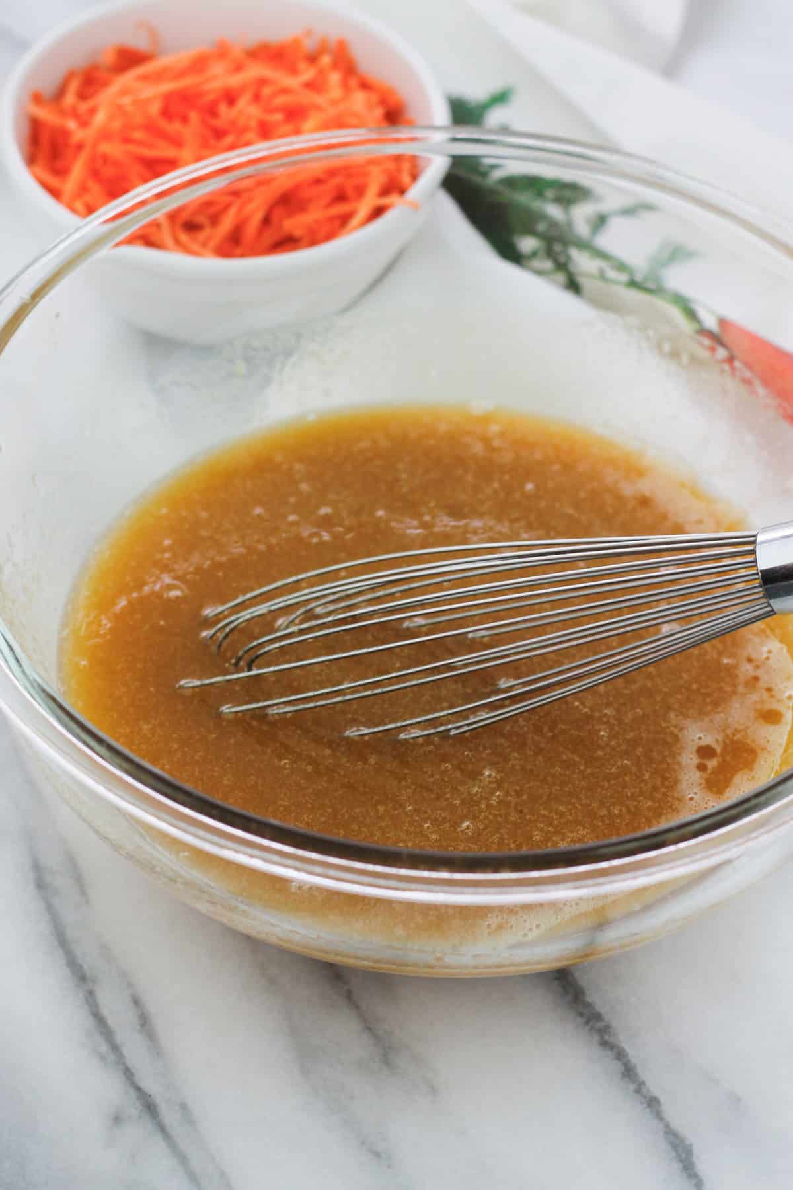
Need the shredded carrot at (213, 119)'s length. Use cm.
~11.5 cm.

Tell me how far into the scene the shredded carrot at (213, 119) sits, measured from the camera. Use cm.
~59.6 cm.

